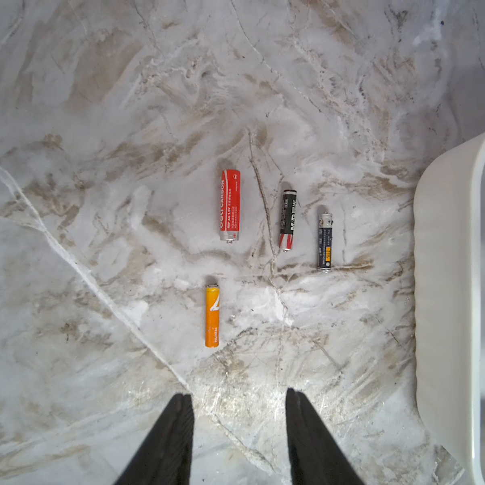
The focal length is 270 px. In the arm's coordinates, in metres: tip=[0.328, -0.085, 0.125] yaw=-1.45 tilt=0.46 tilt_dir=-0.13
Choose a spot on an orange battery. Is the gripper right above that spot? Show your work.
Orange battery: at (211, 292)
Spot straight below the gripper: (222, 318)
Error right in the image ≈ -0.009 m
Error up in the image ≈ 0.020 m
Image right, in the arm's axes = (cos(yaw), sin(yaw)) = (cos(-1.45), sin(-1.45)) = (0.121, -0.993)
Image up, in the arm's axes = (-sin(yaw), cos(yaw)) = (0.993, 0.121)
Move = error right * image right + error up * image up = -0.009 * (0.121, -0.993) + 0.020 * (0.993, 0.121) = (0.019, 0.011) m
New position = tip + move = (0.328, -0.085) + (0.019, 0.011) = (0.347, -0.074) m
Distance to move = sqrt(0.019^2 + 0.011^2) = 0.022 m
Lined up (within 0.02 m)? 0.022 >= 0.02, so no
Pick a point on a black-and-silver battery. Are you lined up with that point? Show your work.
Black-and-silver battery: at (324, 223)
Spot straight below the gripper: (222, 318)
Error right in the image ≈ 0.077 m
Error up in the image ≈ 0.068 m
Image right, in the arm's axes = (cos(yaw), sin(yaw)) = (cos(-1.45), sin(-1.45)) = (0.121, -0.993)
Image up, in the arm's axes = (-sin(yaw), cos(yaw)) = (0.993, 0.121)
Move = error right * image right + error up * image up = 0.077 * (0.121, -0.993) + 0.068 * (0.993, 0.121) = (0.077, -0.068) m
New position = tip + move = (0.328, -0.085) + (0.077, -0.068) = (0.405, -0.153) m
Distance to move = sqrt(0.077^2 + (-0.068)^2) = 0.103 m
Lined up (within 0.02 m)? 0.103 >= 0.02, so no
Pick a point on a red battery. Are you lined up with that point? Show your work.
Red battery: at (230, 177)
Spot straight below the gripper: (222, 318)
Error right in the image ≈ 0.005 m
Error up in the image ≈ 0.098 m
Image right, in the arm's axes = (cos(yaw), sin(yaw)) = (cos(-1.45), sin(-1.45)) = (0.121, -0.993)
Image up, in the arm's axes = (-sin(yaw), cos(yaw)) = (0.993, 0.121)
Move = error right * image right + error up * image up = 0.005 * (0.121, -0.993) + 0.098 * (0.993, 0.121) = (0.098, 0.007) m
New position = tip + move = (0.328, -0.085) + (0.098, 0.007) = (0.426, -0.078) m
Distance to move = sqrt(0.098^2 + 0.007^2) = 0.098 m
Lined up (within 0.02 m)? 0.098 >= 0.02, so no
